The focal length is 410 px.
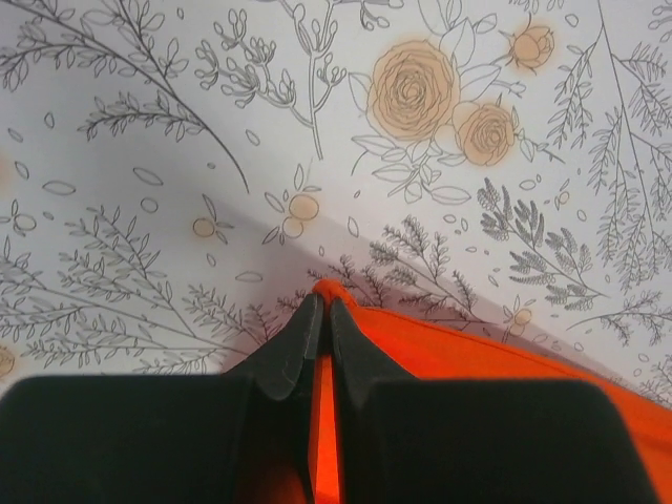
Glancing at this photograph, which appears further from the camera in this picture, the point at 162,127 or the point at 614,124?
the point at 614,124

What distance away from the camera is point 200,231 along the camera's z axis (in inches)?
6.68

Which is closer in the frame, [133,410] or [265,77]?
[133,410]

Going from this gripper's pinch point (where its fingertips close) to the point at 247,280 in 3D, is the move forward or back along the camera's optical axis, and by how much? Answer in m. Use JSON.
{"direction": "forward", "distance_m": 0.033}

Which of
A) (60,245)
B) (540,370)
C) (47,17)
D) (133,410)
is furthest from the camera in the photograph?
(540,370)

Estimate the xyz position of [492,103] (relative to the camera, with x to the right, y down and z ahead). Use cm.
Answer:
(7.2, -6.6, 17.8)

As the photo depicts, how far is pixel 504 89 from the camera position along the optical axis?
0.580 feet

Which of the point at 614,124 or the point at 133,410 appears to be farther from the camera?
the point at 614,124

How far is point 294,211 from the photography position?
6.91 inches

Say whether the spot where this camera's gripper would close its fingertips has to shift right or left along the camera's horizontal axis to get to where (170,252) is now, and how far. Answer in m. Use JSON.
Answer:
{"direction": "left", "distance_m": 0.064}

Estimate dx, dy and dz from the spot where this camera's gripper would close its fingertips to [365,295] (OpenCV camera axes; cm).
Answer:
(2.0, 0.1, 4.9)

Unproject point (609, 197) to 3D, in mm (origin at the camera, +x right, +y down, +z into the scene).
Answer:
(145, -30, 209)

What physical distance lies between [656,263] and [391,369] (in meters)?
0.232

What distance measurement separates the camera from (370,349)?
9.4cm

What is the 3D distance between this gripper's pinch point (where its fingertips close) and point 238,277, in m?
0.050

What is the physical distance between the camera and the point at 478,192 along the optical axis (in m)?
0.192

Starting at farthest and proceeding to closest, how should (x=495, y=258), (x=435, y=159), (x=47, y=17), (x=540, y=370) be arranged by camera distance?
(x=540, y=370)
(x=495, y=258)
(x=435, y=159)
(x=47, y=17)

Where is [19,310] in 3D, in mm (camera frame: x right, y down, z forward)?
(-125, 22, 165)

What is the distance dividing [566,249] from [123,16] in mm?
224

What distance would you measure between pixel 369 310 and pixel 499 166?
3.57 inches

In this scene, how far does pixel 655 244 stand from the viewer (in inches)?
8.97

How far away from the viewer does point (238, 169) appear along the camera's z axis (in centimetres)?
16.4

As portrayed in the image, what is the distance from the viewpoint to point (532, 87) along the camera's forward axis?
0.588 ft

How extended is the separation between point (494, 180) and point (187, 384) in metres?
0.187

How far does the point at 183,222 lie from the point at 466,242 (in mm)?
131

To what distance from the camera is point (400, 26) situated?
6.24 inches
